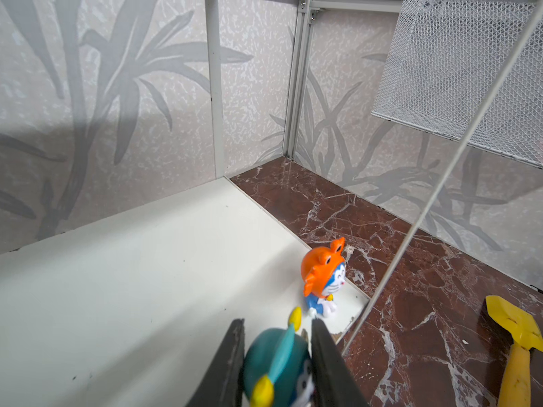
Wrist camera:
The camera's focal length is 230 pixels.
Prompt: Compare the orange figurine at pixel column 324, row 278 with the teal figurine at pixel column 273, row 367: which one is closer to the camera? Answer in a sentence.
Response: Between the teal figurine at pixel column 273, row 367 and the orange figurine at pixel column 324, row 278, the nearer to the camera turns out to be the teal figurine.

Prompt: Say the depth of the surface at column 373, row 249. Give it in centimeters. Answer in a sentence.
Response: From the viewpoint of this photo, the surface at column 373, row 249 is 43.6 cm away.

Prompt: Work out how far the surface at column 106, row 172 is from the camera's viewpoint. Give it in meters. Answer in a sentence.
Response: In camera coordinates, the surface at column 106, row 172 has a depth of 0.419 m.

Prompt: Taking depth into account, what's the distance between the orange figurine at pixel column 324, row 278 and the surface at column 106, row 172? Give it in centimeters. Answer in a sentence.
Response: The orange figurine at pixel column 324, row 278 and the surface at column 106, row 172 are 44.3 cm apart.

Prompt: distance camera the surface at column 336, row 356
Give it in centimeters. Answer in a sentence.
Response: From the viewpoint of this photo, the surface at column 336, row 356 is 7.1 cm away.

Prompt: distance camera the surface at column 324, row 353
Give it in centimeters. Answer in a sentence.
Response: Along the camera's viewing axis, the surface at column 324, row 353 is 7.2 cm out.

